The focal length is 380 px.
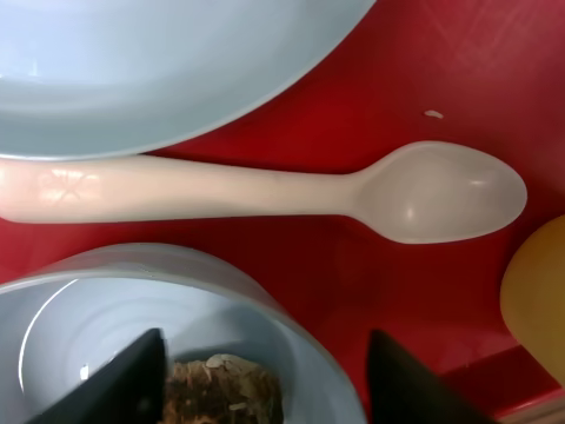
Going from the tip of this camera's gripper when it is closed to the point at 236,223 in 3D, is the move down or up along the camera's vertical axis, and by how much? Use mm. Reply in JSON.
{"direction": "up", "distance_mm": 31}

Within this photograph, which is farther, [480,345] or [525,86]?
[480,345]

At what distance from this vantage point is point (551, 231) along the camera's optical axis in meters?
0.13

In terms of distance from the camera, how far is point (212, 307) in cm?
10.7

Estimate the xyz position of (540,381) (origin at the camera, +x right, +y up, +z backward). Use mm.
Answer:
(99, -65, -149)

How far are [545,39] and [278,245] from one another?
0.350 ft

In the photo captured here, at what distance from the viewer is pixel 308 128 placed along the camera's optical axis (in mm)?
116

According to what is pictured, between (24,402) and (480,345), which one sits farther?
(480,345)

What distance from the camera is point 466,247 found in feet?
0.45

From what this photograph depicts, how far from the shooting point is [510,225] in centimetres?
13.8

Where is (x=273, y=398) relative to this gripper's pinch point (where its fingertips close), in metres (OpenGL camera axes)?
(0.002, -0.020, -0.014)

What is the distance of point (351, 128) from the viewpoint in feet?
0.39

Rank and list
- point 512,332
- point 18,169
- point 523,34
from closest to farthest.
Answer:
point 18,169 < point 523,34 < point 512,332

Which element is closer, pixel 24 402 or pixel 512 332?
pixel 24 402

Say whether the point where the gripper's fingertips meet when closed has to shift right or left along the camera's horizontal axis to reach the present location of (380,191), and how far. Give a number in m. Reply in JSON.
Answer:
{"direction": "right", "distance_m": 0.034}

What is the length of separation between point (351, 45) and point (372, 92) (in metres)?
0.01

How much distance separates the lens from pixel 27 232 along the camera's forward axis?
4.33 inches

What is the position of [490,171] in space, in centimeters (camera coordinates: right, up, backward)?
(6.6, 1.3, -12.4)

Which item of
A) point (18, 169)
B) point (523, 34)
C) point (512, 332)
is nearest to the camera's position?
point (18, 169)

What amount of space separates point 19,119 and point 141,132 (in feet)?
0.10

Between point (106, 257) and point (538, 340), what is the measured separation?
13.4cm

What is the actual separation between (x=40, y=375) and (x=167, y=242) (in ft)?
0.17

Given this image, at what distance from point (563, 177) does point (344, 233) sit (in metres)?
0.08

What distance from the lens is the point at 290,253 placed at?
12.7 cm

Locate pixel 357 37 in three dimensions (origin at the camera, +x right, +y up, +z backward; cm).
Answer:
(2.2, 5.1, -11.1)

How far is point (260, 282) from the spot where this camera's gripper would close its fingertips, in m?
0.04

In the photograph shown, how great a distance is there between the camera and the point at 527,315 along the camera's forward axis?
0.425 feet
